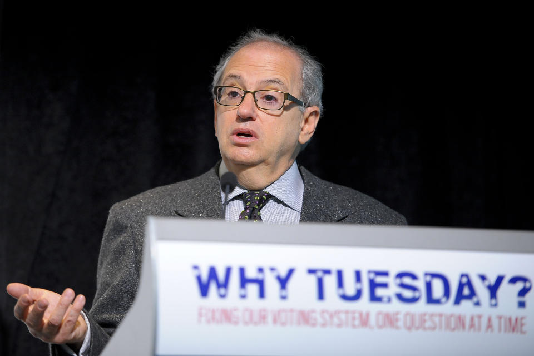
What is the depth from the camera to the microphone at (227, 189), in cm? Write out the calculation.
Edge pixels: (221, 175), (225, 218)
True size across the view ≈ 6.9 cm
Size in the image = sqrt((225 - 221)^2 + (218 - 175)^2) = 43 px
Focal length ≈ 3060 px
Distance from the camera = focal length * true size / size in the image = 3060 * 6.9 / 43 = 491.0 cm
